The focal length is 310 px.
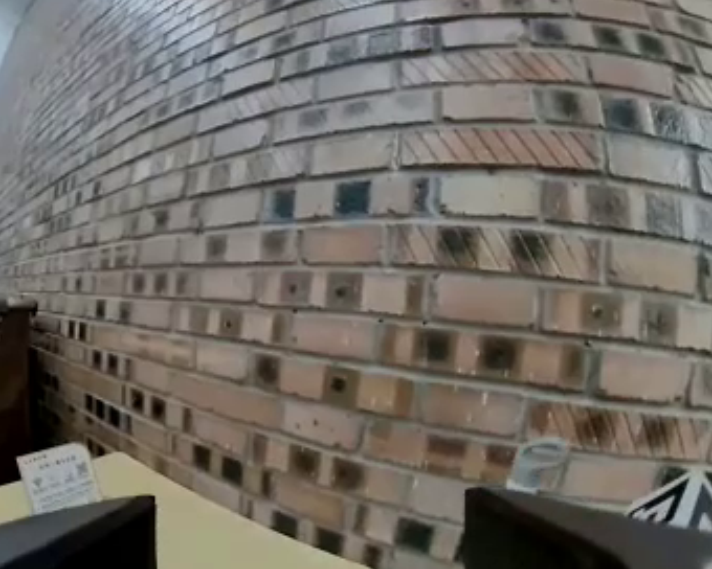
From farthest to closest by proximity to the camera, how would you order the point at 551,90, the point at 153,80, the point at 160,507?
1. the point at 153,80
2. the point at 160,507
3. the point at 551,90

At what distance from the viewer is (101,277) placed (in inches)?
23.33

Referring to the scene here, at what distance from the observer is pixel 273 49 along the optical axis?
0.49 m

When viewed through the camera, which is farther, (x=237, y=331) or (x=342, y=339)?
(x=237, y=331)

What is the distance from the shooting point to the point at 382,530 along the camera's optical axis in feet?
1.12

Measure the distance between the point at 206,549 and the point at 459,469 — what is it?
1.192 ft

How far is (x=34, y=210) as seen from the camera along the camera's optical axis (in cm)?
81.5

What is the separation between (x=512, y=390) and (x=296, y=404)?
27.0 centimetres

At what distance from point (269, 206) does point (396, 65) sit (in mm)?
268

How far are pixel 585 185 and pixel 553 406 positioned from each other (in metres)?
0.25

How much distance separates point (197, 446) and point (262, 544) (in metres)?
0.20

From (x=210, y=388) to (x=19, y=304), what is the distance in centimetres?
60.2

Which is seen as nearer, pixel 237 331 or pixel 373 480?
pixel 373 480

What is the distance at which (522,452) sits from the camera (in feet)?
1.02

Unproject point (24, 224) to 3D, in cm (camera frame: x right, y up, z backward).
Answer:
(-127.1, 29.7, -85.4)

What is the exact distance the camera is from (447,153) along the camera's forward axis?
14.91 inches

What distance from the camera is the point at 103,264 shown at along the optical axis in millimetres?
594

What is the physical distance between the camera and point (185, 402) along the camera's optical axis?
470 millimetres

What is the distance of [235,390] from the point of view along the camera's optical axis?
437 mm

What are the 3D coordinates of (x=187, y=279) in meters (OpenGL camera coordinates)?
(-0.285, 0.015, -0.494)

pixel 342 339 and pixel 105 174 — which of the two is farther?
pixel 105 174

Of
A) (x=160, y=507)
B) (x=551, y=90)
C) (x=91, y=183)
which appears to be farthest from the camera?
(x=91, y=183)

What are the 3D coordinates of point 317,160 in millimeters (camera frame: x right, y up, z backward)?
(-50, 175, -434)
